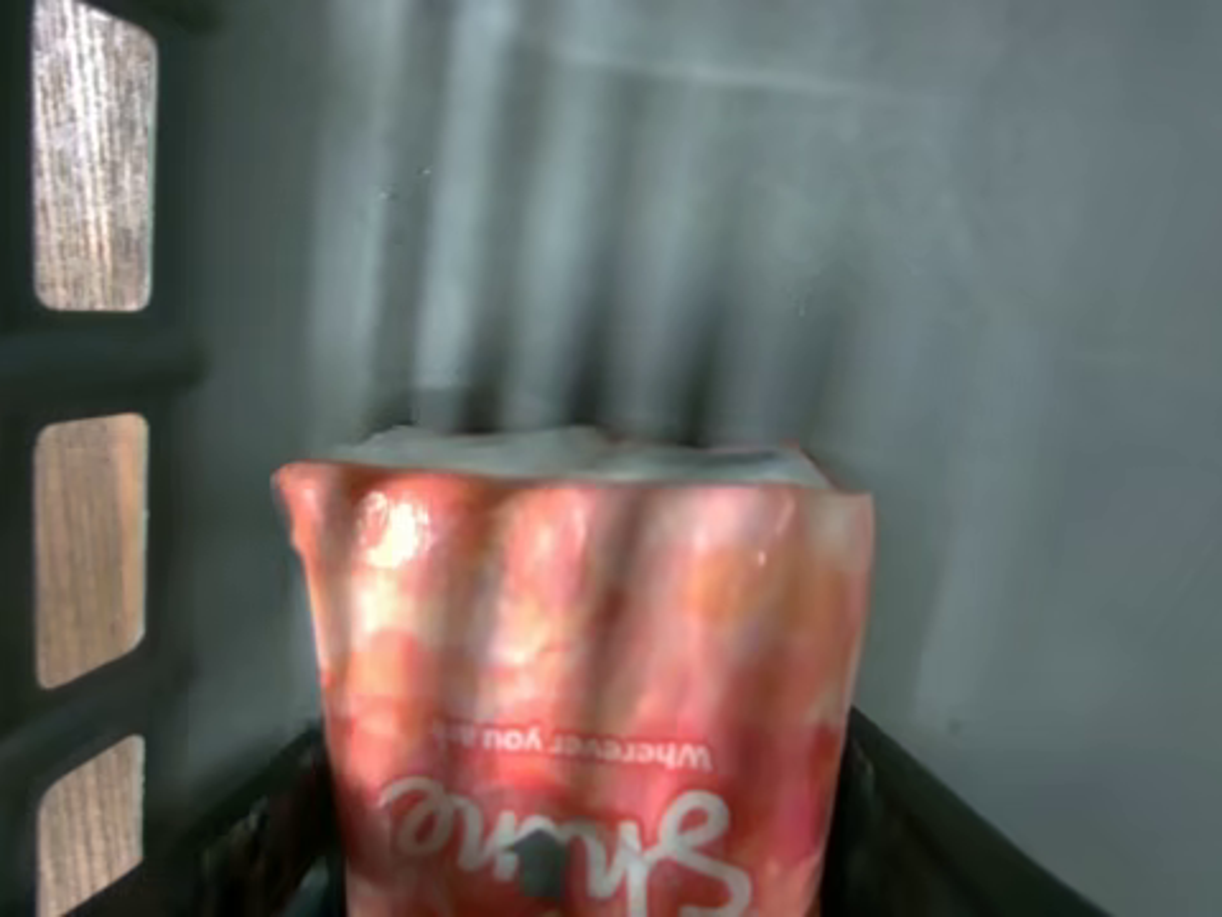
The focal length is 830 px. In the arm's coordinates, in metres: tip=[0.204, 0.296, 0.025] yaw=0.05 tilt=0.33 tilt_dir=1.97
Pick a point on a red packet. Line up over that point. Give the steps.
Red packet: pixel (591, 599)
Spot straight below the gripper: (588, 752)
Error right in the image ≈ 0.002 m
Error up in the image ≈ 0.025 m
Image right, in the arm's axes = (cos(yaw), sin(yaw)) = (cos(0.05), sin(0.05)) = (0.999, 0.050)
Image up, in the arm's axes = (-sin(yaw), cos(yaw)) = (-0.050, 0.999)
Move = error right * image right + error up * image up = 0.002 * (0.999, 0.050) + 0.025 * (-0.050, 0.999) = (0.001, 0.025) m
Target = tip + move = (0.204, 0.296) + (0.001, 0.025) = (0.205, 0.321) m
Distance to move = sqrt(0.001^2 + 0.025^2) = 0.025 m
Lined up before moving (within 0.02 m)? 0.025 >= 0.02, so no
